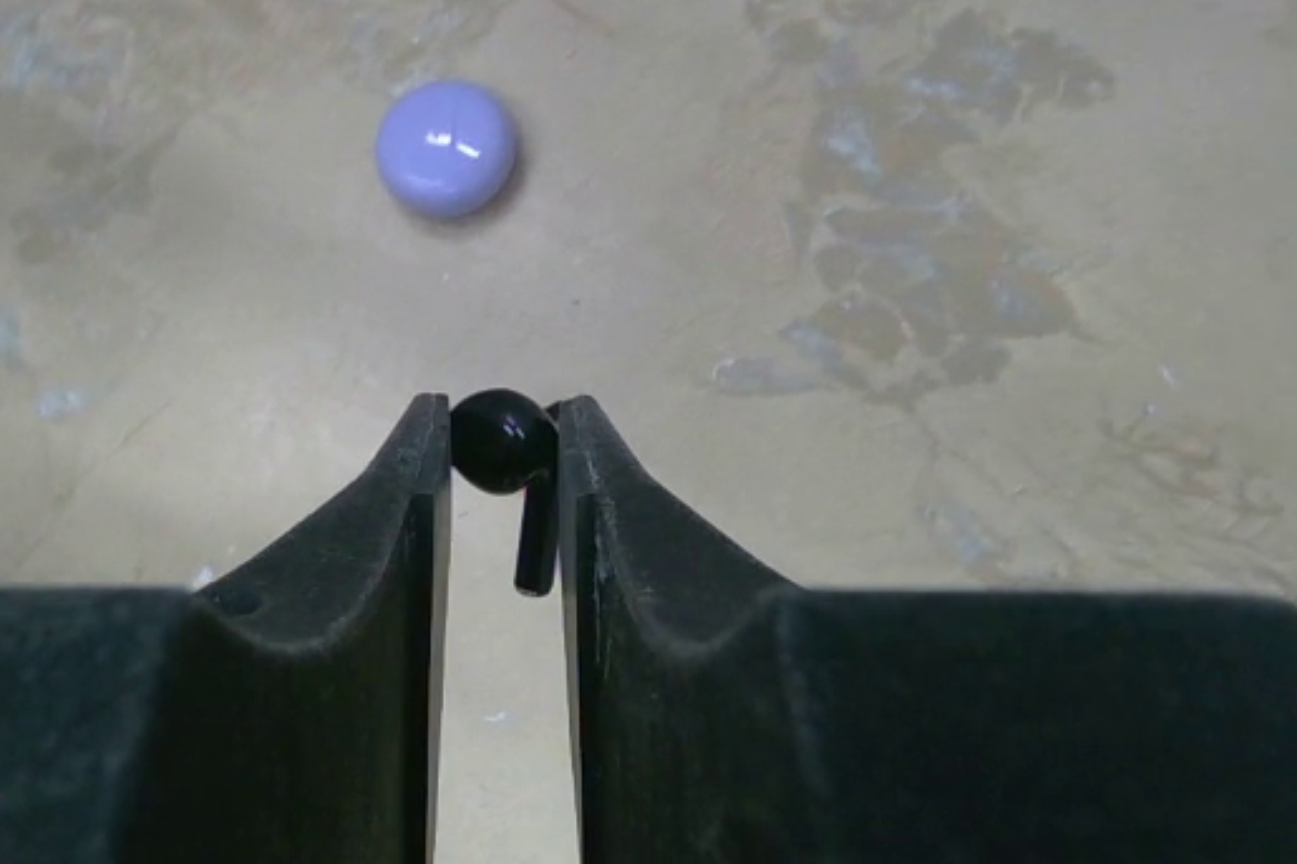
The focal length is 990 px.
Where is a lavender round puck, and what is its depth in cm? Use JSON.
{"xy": [444, 142], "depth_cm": 33.9}
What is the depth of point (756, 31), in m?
0.356
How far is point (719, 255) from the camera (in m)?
0.336
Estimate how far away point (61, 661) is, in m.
0.034
